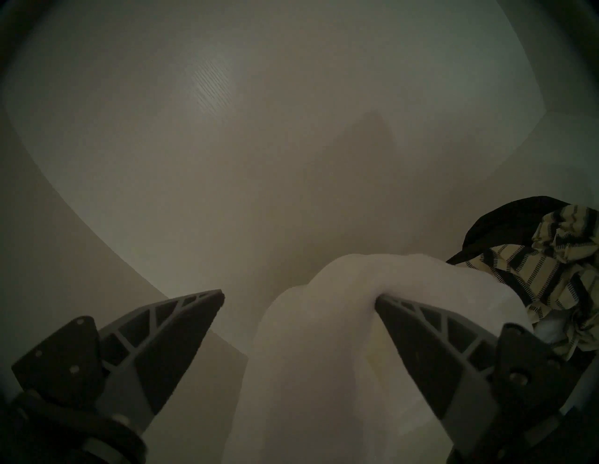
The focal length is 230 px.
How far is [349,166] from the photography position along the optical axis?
1.244 ft

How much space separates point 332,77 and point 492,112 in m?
0.359

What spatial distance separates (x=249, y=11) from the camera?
0.277 m

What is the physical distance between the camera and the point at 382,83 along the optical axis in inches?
13.58

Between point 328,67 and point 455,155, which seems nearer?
point 328,67

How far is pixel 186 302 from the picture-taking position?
91mm

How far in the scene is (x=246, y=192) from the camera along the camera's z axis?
362 mm

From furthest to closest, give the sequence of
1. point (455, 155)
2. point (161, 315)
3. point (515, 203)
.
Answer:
point (455, 155), point (515, 203), point (161, 315)

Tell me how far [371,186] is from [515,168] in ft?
1.090

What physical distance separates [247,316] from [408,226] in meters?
0.360

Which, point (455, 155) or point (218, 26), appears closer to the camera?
point (218, 26)

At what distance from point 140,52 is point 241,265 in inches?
14.69

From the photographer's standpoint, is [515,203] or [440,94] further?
[440,94]

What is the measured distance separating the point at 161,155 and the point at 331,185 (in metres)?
0.272

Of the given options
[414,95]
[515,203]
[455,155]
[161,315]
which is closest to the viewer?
[161,315]

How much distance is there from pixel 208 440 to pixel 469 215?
57.5cm

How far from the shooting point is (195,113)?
313 mm

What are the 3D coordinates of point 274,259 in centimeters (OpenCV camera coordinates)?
(-4.1, 5.1, 40.7)

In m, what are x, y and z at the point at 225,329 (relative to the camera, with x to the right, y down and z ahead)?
(-0.142, 0.196, 0.435)

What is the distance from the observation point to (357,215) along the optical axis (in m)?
0.410

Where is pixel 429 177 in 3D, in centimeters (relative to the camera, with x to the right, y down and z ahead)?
(24.9, -10.1, 41.3)

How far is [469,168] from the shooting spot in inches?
16.68

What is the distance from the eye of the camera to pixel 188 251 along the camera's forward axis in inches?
14.75
